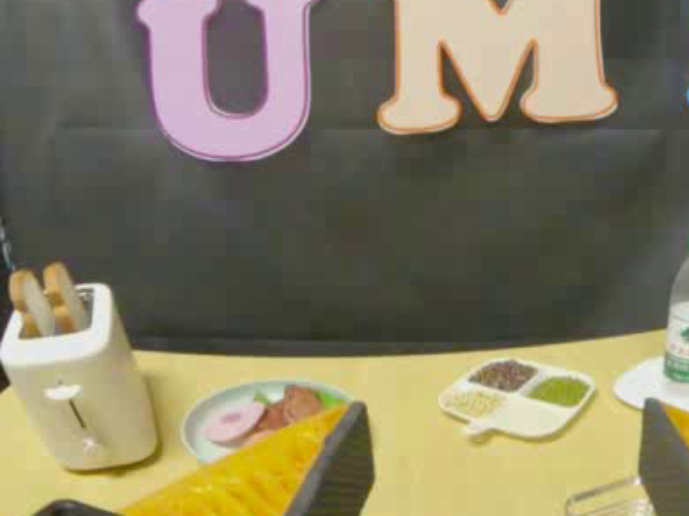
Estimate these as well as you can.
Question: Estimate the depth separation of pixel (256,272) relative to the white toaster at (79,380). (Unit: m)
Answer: 0.376 m

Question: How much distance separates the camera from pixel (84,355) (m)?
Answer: 0.535 m

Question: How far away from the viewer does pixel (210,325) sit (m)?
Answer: 0.951 m

